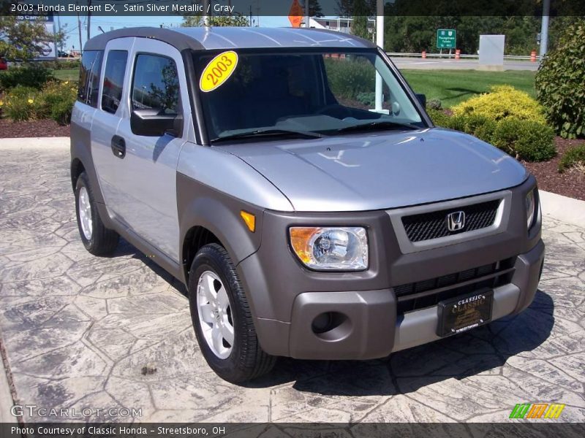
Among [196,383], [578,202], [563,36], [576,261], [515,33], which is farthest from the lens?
[515,33]

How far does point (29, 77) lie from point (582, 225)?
17.4m

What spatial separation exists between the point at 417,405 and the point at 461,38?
207ft

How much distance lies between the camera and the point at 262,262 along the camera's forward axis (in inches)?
130

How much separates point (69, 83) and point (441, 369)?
54.2ft

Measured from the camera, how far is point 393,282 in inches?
129

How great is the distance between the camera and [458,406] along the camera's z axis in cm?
369

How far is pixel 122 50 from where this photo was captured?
5.28m

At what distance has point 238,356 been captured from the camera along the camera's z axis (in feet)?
12.0

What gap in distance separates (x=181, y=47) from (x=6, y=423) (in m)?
2.55

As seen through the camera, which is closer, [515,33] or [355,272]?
[355,272]

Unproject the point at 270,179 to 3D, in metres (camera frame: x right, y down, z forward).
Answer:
(-0.11, -0.21, 3.41)

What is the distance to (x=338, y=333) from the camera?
10.8ft

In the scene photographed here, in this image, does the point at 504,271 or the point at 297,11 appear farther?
the point at 297,11

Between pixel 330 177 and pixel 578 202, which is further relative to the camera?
pixel 578 202

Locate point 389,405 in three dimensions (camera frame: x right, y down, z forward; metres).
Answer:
(0.55, 1.07, 3.71)

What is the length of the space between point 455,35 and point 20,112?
38.3 metres

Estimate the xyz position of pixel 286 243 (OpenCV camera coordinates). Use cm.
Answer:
(-3, 12, 322)

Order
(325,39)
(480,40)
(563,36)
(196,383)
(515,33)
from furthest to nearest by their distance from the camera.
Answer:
(515,33) → (480,40) → (563,36) → (325,39) → (196,383)

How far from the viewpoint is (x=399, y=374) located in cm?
405

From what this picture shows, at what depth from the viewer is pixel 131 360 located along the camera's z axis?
4297mm

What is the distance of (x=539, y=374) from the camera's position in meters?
4.05

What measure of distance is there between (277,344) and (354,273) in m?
0.55
